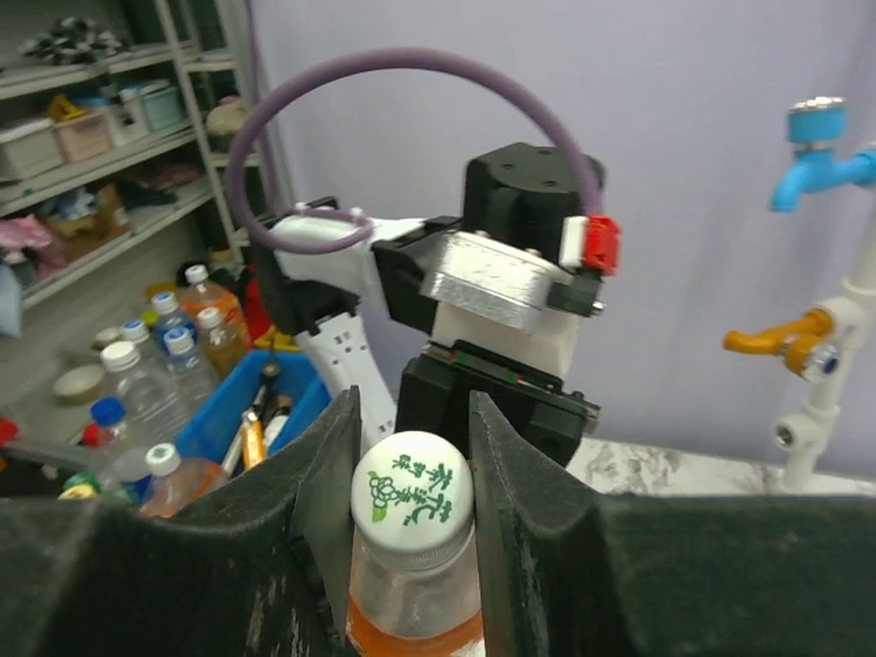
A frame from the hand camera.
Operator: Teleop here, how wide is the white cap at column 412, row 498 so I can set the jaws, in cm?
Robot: 2.6 cm
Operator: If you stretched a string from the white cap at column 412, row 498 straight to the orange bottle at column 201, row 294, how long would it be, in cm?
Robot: 91.1 cm
